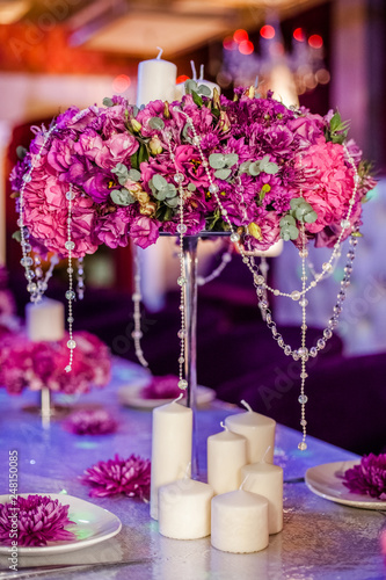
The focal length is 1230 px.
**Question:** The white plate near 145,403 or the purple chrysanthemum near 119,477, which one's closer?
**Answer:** purple chrysanthemum

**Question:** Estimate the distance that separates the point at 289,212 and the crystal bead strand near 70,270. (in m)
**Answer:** 0.33

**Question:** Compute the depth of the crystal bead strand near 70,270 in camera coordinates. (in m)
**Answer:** 1.81

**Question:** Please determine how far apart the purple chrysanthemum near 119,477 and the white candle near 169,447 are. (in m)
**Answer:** 0.16

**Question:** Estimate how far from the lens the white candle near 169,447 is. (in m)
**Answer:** 1.79

